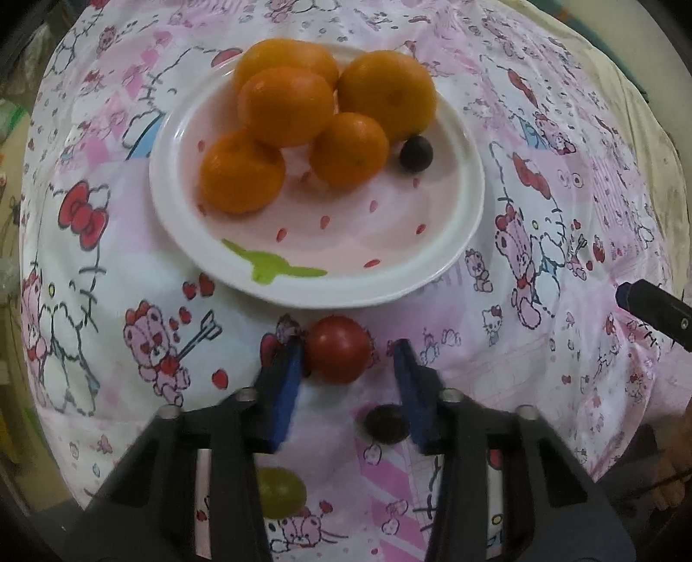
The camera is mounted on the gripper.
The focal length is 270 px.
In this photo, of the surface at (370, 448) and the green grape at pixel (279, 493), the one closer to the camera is the green grape at pixel (279, 493).
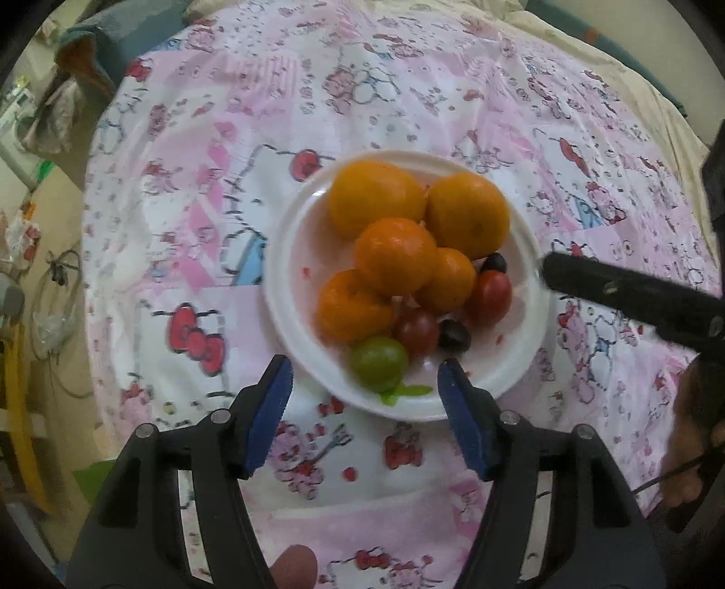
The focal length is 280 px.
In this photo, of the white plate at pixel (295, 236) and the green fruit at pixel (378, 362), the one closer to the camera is the green fruit.
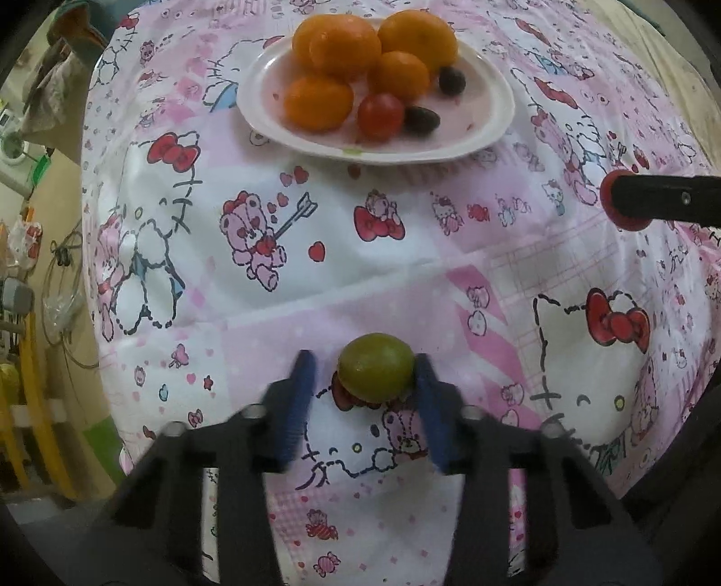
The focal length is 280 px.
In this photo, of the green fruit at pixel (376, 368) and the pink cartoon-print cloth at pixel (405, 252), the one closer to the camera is the green fruit.
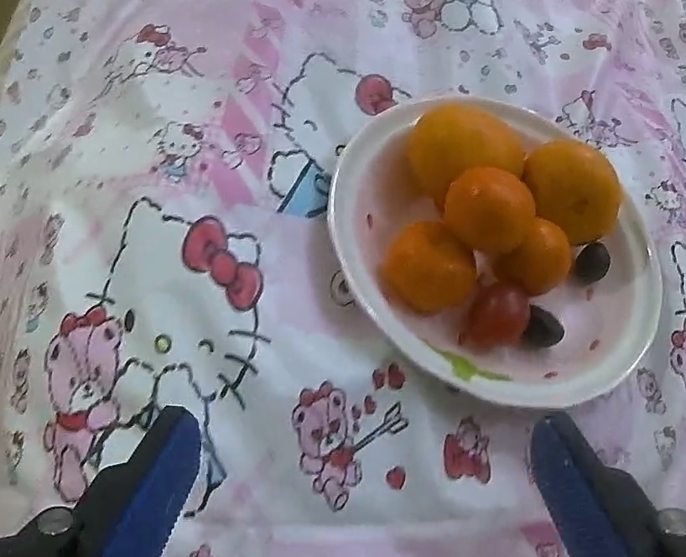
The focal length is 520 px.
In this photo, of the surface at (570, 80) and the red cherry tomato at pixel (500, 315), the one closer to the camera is the red cherry tomato at pixel (500, 315).
